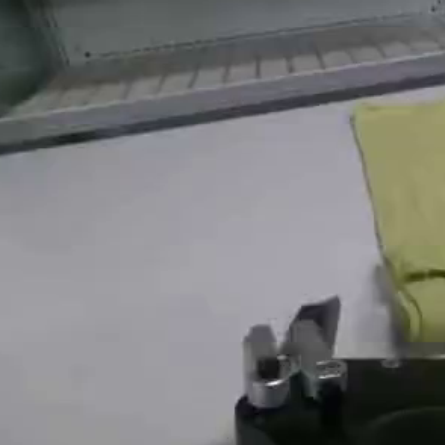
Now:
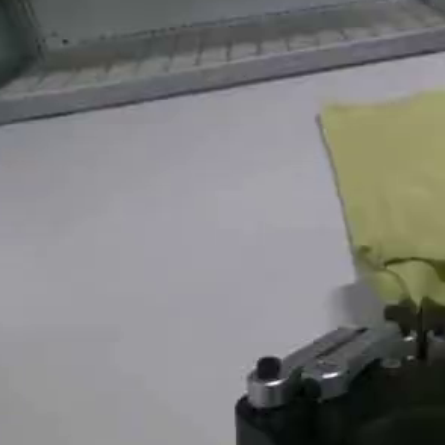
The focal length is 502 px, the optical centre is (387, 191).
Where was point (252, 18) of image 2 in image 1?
[281, 33]
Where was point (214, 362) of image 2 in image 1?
out of view
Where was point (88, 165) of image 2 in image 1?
[102, 207]
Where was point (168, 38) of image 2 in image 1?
[194, 53]
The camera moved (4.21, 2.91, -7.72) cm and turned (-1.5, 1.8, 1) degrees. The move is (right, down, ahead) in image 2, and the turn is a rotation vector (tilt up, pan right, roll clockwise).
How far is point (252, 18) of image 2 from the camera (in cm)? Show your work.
Same point in image 1: (281, 33)
Lens distortion: small
Corrected for the turn = (281, 33) rotated by (1.5, -1.8, -1) degrees = (261, 19)
Parallax in x = 261 − 252 = 9 px, too small to triangulate
Depth ≈ 121.5 cm
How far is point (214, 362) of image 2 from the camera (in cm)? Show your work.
Same point in image 1: out of view, so can't triangulate
Depth ≈ 23.3 cm
